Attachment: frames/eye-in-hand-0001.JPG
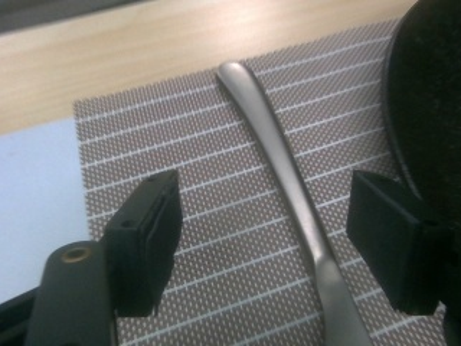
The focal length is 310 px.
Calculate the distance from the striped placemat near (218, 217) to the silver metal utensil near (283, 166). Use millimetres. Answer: ~36 mm
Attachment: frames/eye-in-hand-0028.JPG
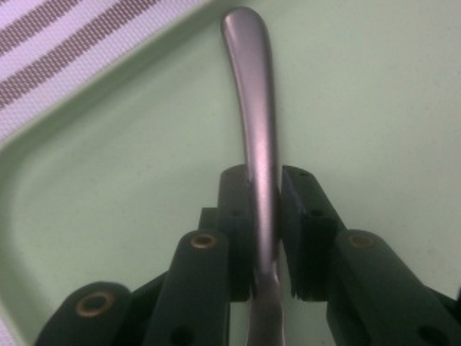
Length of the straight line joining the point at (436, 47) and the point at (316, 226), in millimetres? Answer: Somewhere around 110 mm.
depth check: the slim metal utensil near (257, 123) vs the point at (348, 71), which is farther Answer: The point at (348, 71) sits farther back.
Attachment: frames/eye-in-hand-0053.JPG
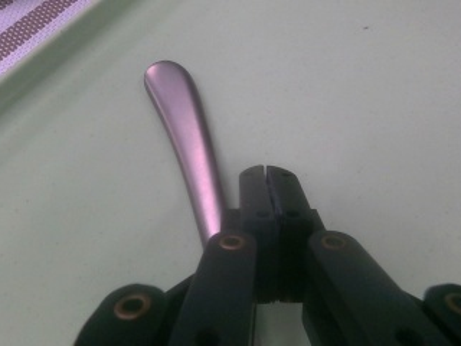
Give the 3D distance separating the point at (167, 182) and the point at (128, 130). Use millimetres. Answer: Looks like 27 mm.
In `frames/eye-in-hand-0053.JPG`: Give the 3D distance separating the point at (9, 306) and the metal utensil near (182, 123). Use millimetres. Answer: That's roughly 87 mm.
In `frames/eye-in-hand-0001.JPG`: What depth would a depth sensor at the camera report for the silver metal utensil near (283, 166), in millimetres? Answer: 137 mm, roughly.
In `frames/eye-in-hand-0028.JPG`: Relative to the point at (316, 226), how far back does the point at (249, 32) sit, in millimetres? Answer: by 33 mm
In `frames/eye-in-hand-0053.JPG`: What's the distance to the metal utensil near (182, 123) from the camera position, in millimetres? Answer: Maybe 124 mm.
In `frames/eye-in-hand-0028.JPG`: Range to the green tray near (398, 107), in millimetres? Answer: About 127 mm from the camera.
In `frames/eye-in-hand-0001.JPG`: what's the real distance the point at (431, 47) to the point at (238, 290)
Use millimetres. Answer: I get 138 mm.
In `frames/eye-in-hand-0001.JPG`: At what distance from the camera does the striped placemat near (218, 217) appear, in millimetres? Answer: Its depth is about 129 mm.
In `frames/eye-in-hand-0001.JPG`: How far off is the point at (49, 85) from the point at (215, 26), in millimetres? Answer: 104 mm or so.
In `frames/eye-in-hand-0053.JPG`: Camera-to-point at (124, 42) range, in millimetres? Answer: 136 mm, roughly.
